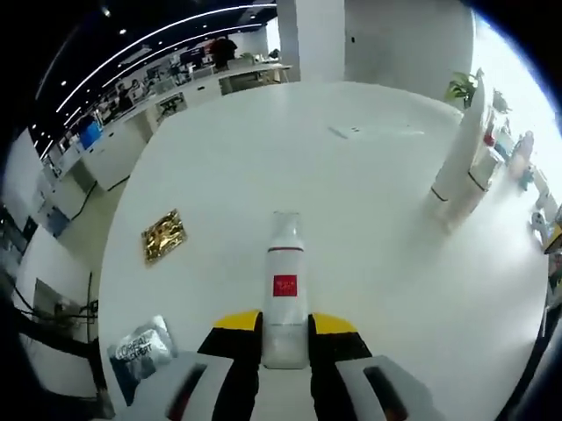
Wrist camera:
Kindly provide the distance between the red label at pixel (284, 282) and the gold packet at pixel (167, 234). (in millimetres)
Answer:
172 mm
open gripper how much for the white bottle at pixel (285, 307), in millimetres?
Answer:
24 mm
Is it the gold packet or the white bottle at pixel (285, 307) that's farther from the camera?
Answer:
The gold packet
